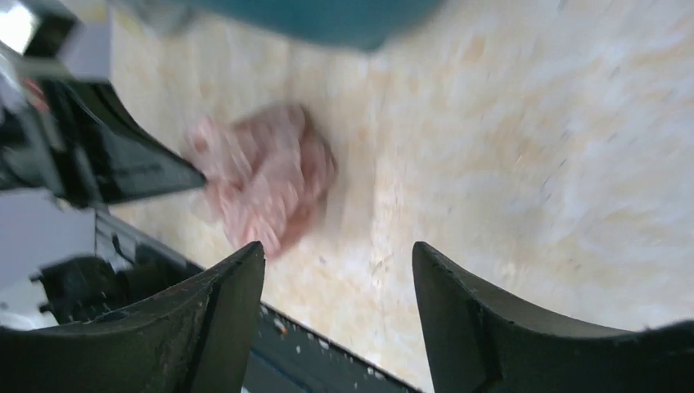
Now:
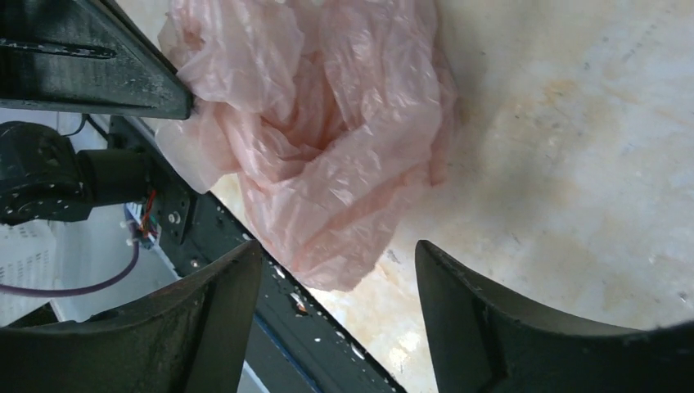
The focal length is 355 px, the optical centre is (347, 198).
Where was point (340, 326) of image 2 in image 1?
[309, 330]
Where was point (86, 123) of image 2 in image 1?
[118, 255]
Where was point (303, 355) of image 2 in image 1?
[292, 369]
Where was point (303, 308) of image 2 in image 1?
[284, 329]
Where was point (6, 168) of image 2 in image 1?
[70, 285]
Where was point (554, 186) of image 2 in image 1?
[379, 179]
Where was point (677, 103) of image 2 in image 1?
[406, 120]
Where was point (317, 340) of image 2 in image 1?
[298, 350]
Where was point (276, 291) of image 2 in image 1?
[265, 326]
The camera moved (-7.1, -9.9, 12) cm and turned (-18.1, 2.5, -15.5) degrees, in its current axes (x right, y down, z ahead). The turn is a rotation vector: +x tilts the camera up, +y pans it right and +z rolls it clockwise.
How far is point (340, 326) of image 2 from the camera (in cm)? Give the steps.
Match in image 1: (309, 330)
Lens distortion: small
Without the rotation = (309, 330) rotated by (18.1, -2.5, 15.5) degrees = (278, 198)
Parallax in y = 198 − 326 = -128 px
Pixels from centre = 198 − 198 = 0 px
Depth = (focal length × move down − pixels from centre × move ahead) ÷ parallax = (355 × (-9.9) − 0 × 12) ÷ (-128) = (-3514.5 − 0) ÷ (-128) = -3514.5 ÷ (-128) = 27.5 cm
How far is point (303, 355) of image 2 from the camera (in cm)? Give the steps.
Match in image 1: (292, 369)
Lens distortion: small
Without the rotation = (292, 369) rotated by (18.1, -2.5, 15.5) degrees = (255, 227)
Parallax in y = 227 − 355 = -128 px
Pixels from centre = 227 − 198 = 29 px
Depth = (focal length × move down − pixels from centre × move ahead) ÷ parallax = (355 × (-9.9) − 29 × 12) ÷ (-128) = (-3514.5 − 348) ÷ (-128) = -3862.5 ÷ (-128) = 30.2 cm
